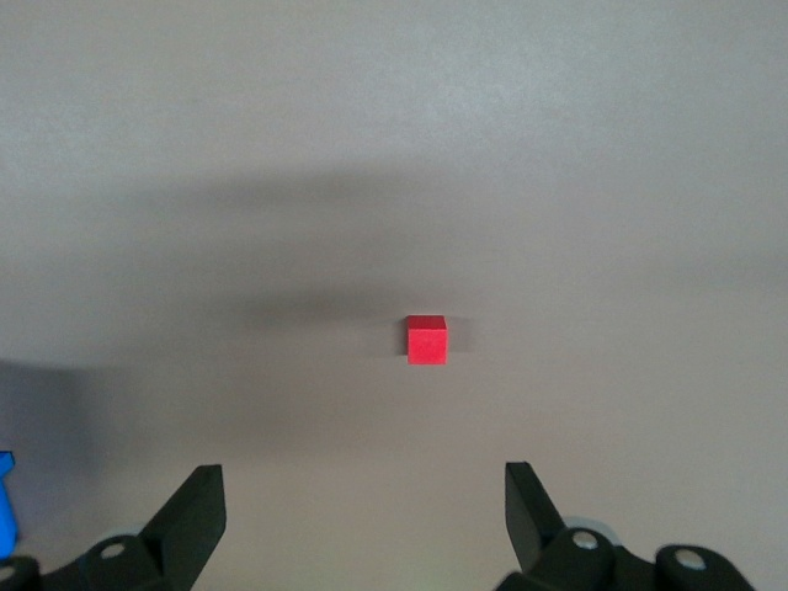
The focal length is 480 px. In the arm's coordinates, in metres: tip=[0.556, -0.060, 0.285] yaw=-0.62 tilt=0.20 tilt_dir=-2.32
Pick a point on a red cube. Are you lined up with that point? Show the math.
Red cube: pixel (427, 333)
Where the gripper would land: (389, 263)
Gap right in the image ≈ 0.034 m
Gap up in the image ≈ -0.057 m
Image right, in the arm's axes = (cos(yaw), sin(yaw)) = (cos(-0.62), sin(-0.62)) = (0.814, -0.581)
Image up, in the arm's axes = (-sin(yaw), cos(yaw)) = (0.581, 0.814)
Move = gap right × image right + gap up × image up = 0.034 × (0.814, -0.581) + (-0.057) × (0.581, 0.814) = (-0.005, -0.066) m
New position = tip + move = (0.556, -0.060) + (-0.005, -0.066) = (0.551, -0.126) m
Length of the move = √((-0.005)² + (-0.066)²) = 0.066 m
Lined up (within 0.02 m)? 0.066 ≥ 0.02, so no
